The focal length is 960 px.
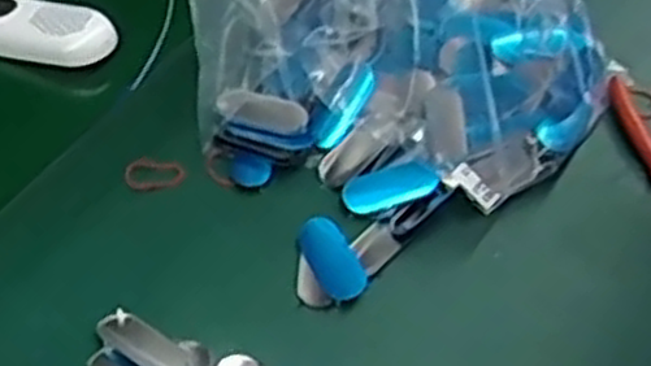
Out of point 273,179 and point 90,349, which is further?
point 273,179

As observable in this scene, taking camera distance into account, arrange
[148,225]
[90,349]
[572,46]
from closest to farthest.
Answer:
[90,349], [148,225], [572,46]

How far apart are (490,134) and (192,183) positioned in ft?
0.60

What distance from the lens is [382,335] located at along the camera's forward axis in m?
0.53

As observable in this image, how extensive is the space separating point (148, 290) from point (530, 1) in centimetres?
29.6

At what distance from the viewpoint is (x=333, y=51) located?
0.60 metres

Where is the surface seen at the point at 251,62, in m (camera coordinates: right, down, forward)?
(-0.047, -0.076, 0.611)

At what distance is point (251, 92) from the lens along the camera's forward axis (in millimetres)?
608

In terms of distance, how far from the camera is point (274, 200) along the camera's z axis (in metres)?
0.58

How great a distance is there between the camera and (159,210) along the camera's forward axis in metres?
0.56

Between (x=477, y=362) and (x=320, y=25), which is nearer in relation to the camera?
(x=477, y=362)

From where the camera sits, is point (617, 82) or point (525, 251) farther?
point (617, 82)

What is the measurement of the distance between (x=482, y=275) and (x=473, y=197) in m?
0.05

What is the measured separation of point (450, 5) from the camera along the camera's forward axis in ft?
2.04

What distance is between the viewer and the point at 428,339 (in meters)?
0.53

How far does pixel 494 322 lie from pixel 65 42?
333 millimetres

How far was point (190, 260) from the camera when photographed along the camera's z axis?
0.55m

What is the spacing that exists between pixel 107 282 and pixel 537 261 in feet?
0.84

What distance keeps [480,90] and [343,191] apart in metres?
0.10

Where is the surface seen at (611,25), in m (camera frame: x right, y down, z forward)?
(0.214, -0.117, 0.736)

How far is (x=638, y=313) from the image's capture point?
0.57 meters

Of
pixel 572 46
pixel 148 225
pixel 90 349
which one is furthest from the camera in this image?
pixel 572 46

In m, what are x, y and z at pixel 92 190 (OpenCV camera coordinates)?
(-0.141, 0.004, 0.574)
